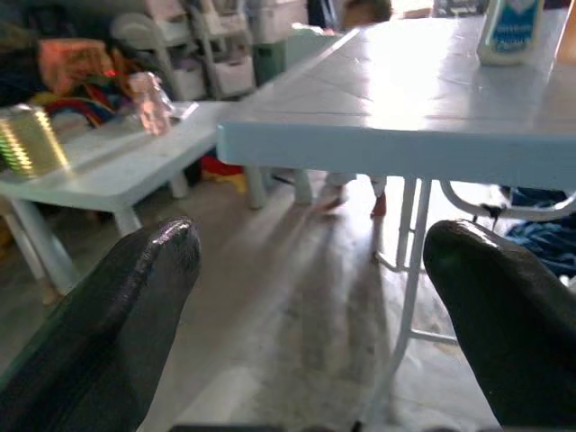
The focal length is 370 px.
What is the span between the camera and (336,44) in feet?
2.366

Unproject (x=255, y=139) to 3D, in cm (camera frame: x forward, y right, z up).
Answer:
(34.8, -3.4, 7.1)

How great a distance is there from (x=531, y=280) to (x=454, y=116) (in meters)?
0.282

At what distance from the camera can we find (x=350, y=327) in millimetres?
1016

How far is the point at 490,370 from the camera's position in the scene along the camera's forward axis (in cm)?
7.7

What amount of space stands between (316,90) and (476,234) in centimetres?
38.4

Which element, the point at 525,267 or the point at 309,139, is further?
the point at 309,139

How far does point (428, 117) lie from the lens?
32.1cm

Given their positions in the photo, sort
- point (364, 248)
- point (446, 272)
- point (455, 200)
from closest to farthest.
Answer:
point (446, 272) → point (455, 200) → point (364, 248)

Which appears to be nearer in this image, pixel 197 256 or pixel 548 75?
pixel 197 256

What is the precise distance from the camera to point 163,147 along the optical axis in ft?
3.641

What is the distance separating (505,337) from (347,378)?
91.0cm

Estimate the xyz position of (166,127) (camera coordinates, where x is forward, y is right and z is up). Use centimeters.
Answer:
(120.6, -40.9, 29.0)

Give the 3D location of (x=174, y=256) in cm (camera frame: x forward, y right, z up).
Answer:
(8.4, -2.7, -0.9)

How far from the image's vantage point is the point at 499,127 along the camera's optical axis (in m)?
0.286

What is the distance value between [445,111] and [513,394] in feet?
1.006

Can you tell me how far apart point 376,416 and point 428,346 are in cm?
23.4

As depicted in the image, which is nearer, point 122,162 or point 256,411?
point 256,411

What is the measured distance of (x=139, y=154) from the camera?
1079mm

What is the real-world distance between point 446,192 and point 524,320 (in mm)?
750

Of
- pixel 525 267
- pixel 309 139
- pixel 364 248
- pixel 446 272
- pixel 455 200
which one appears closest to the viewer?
pixel 525 267

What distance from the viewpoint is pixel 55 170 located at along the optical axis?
1.043 m

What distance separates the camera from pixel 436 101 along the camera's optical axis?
35.7cm
